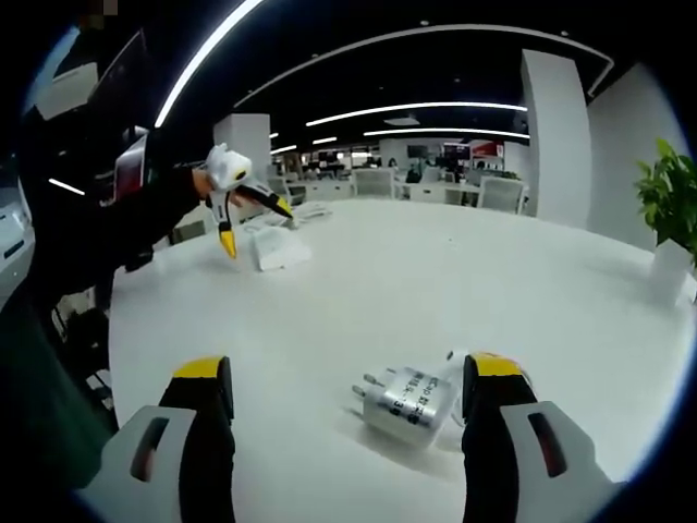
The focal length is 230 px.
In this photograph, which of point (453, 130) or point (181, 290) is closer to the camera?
point (181, 290)

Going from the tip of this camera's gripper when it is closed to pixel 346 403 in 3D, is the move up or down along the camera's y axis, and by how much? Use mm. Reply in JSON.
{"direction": "down", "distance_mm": 49}

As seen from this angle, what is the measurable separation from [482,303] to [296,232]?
0.483 m

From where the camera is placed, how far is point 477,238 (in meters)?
0.486

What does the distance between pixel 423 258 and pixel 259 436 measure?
0.357 meters

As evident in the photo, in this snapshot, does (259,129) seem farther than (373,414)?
Yes

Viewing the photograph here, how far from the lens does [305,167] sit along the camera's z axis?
5415 mm

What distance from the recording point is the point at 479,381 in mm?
75

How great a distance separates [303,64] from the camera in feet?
8.064

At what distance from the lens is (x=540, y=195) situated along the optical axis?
1951 millimetres

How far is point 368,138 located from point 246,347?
5.736 m

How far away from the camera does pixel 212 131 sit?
4.139 m

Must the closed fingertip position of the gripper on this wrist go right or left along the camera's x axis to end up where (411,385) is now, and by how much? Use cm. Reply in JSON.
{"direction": "right", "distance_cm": 2.4}

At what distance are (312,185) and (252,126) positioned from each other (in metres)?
2.519

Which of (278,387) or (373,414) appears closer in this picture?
(373,414)

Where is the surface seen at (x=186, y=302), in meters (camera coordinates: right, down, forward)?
(-0.245, 0.064, 0.284)

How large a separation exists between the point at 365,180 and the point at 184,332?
2.455 metres

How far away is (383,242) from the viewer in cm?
48.6

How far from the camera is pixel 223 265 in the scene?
41.7 centimetres

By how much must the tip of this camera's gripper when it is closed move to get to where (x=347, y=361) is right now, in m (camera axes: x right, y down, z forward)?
(-0.011, 0.032, 0.059)

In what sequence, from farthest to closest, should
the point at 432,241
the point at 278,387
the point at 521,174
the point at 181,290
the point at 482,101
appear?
1. the point at 521,174
2. the point at 482,101
3. the point at 432,241
4. the point at 181,290
5. the point at 278,387

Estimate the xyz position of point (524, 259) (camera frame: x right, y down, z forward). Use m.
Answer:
(0.344, -0.001, 0.353)

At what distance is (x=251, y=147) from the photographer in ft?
13.331

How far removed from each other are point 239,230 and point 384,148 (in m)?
5.183

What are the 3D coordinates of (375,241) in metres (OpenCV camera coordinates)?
(0.059, -0.041, 0.496)

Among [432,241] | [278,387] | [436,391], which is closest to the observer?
[436,391]

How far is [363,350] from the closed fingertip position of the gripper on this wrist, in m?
0.077
